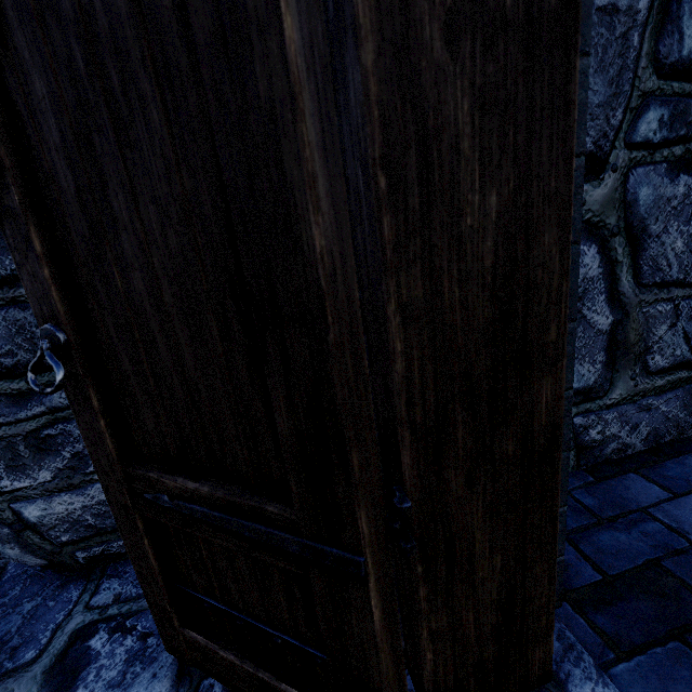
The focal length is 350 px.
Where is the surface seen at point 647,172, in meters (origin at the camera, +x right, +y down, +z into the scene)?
(1.19, -0.69, 1.37)

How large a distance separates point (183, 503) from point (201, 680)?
0.71m

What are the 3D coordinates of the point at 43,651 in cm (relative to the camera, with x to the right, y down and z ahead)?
(-104, 105, 119)

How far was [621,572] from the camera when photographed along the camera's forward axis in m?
1.19

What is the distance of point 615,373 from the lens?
5.22 ft

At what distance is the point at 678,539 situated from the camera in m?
1.27

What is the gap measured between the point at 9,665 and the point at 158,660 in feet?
1.74

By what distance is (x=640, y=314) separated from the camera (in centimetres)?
154

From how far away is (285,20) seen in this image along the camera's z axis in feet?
1.21

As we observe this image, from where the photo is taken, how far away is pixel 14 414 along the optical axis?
4.17ft

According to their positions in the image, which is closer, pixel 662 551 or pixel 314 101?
pixel 314 101

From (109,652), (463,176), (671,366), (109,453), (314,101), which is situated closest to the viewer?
(314,101)

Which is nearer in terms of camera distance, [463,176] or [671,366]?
[463,176]

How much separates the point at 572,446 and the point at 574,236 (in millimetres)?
1243

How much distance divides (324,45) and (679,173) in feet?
5.66

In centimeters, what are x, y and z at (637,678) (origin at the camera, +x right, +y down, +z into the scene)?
(77, 88, 92)

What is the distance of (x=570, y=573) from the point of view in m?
1.21

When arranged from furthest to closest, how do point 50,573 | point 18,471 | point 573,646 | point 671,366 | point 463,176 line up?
point 671,366 → point 50,573 → point 18,471 → point 573,646 → point 463,176

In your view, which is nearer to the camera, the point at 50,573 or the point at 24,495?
the point at 24,495

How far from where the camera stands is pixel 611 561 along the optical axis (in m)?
1.23

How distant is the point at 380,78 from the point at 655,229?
159 cm

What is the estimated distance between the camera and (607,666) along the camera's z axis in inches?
37.3

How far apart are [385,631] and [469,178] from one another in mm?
805
